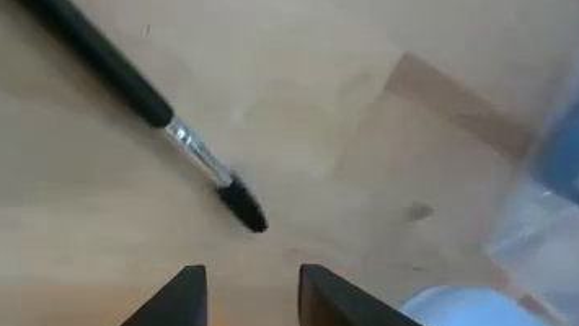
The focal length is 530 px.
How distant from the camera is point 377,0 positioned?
0.146 m

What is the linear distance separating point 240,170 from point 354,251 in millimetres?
81

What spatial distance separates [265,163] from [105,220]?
1.92 inches

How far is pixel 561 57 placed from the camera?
8.90 inches

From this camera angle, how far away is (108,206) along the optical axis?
12.2 centimetres

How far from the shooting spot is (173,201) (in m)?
0.135

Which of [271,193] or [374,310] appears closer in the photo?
[374,310]

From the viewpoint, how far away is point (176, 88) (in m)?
0.120

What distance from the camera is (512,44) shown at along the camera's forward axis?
0.200 metres

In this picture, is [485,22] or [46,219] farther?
[485,22]

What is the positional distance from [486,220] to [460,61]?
10.8cm

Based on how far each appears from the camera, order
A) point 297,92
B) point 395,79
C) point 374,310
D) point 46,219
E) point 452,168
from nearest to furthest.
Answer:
point 374,310 < point 46,219 < point 297,92 < point 395,79 < point 452,168

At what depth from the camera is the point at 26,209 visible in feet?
0.354

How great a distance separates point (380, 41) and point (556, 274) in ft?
0.504

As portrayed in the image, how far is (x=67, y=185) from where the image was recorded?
0.112 metres

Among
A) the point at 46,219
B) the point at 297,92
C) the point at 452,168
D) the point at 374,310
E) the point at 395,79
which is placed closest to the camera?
the point at 374,310

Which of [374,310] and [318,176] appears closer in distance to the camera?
[374,310]

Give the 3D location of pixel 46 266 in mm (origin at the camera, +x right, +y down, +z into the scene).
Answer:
(-58, 25, 119)

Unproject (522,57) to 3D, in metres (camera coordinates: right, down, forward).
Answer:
(0.084, -0.038, 0.209)

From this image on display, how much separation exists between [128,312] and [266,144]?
2.47 inches

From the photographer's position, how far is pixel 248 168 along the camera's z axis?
14.8cm

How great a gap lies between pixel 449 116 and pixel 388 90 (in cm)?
4.0

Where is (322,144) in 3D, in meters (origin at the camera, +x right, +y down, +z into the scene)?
(0.009, -0.005, 0.163)
